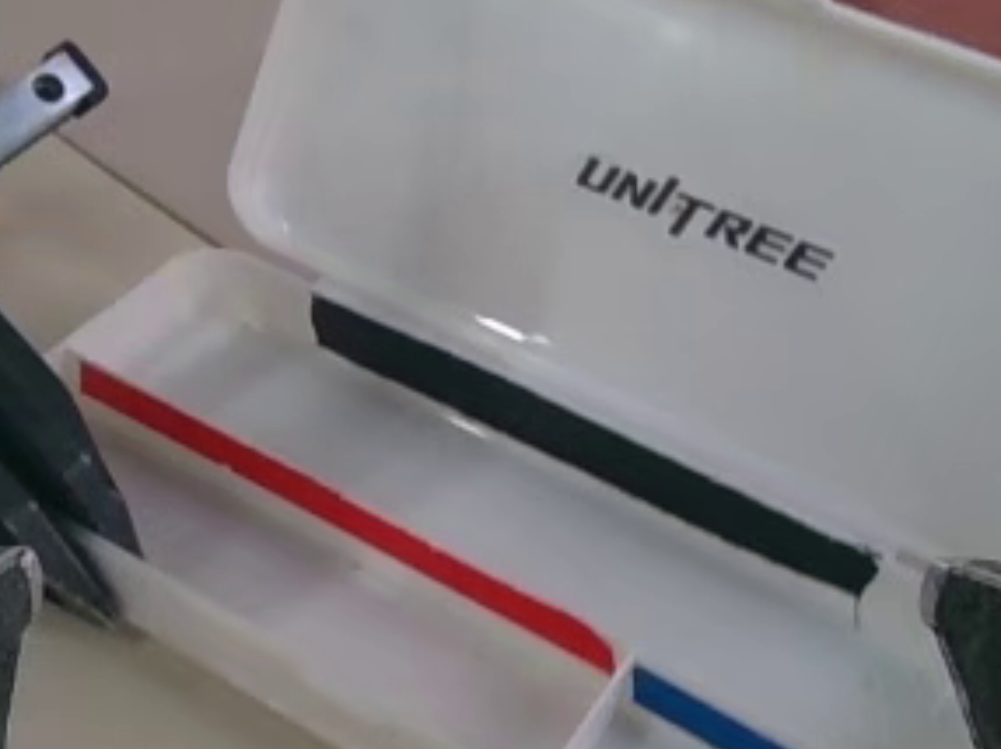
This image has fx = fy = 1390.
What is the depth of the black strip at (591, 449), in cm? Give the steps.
Actual size ≈ 13.1 cm
Edge pixels: (312, 318), (869, 580)
Size in pixels = √((869 - 312)² + (580 - 318)²) = 616 px
Distance = focal length × actual size / size in pixels = 1390 × 13.1 / 616 = 29.6 cm
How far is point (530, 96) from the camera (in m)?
0.283
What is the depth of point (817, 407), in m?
0.265
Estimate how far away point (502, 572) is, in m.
0.277
